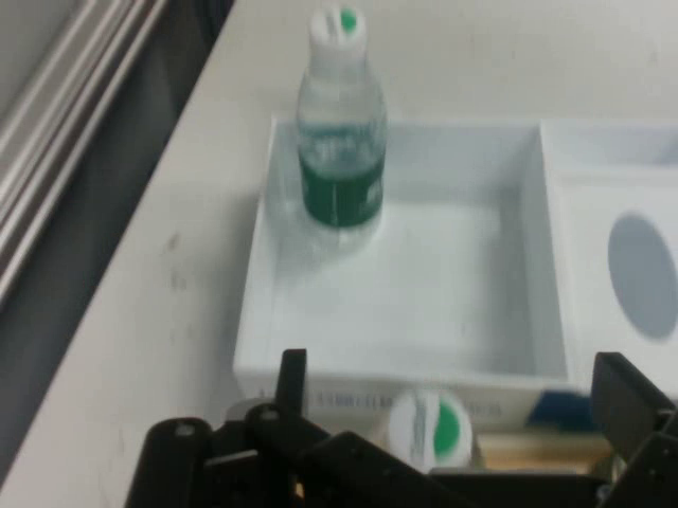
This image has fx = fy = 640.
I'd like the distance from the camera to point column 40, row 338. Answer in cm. 78.5 cm
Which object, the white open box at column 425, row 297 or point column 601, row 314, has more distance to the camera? the white open box at column 425, row 297
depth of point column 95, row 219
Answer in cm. 86.2 cm
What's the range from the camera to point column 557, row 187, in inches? 17.0 in
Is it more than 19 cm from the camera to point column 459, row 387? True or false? true
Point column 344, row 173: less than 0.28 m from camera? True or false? false
